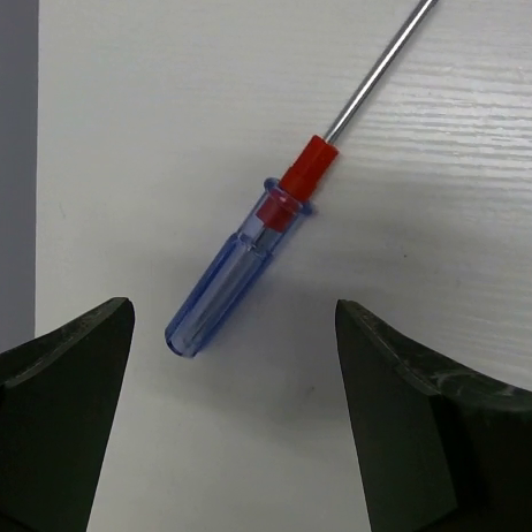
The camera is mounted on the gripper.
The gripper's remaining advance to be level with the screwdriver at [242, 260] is 4.4 centimetres.
